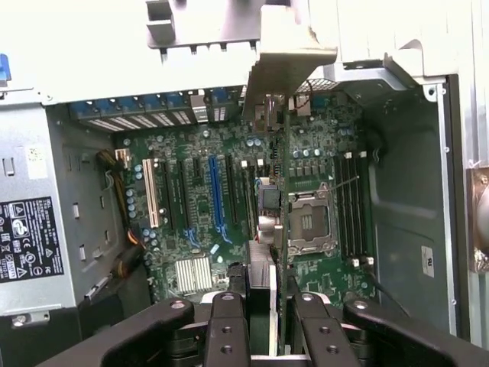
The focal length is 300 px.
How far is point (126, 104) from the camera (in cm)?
26.4
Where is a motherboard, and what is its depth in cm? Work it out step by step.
Pixel: (201, 194)
Edges: (142, 235), (367, 193)
Size in pixels = √((367 − 142)² + (235 − 193)²) = 229 px
Real size ≈ 30.2 cm
Depth = focal length × real size ÷ size in pixels = 300 × 30.2 ÷ 229 = 39.6 cm
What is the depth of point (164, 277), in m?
0.390
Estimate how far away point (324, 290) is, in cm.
41.1
